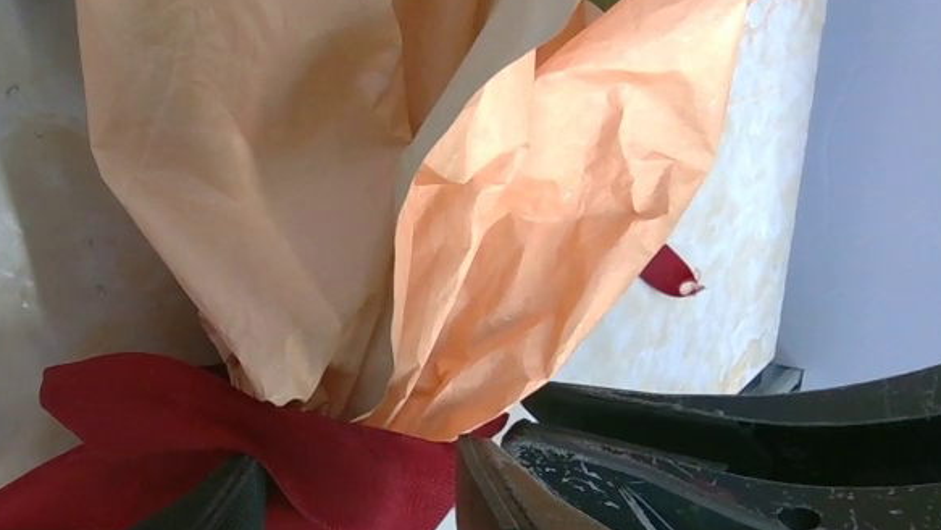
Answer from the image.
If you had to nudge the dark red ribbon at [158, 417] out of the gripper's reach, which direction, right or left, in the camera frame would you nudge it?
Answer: left
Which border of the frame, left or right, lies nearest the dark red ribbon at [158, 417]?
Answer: left
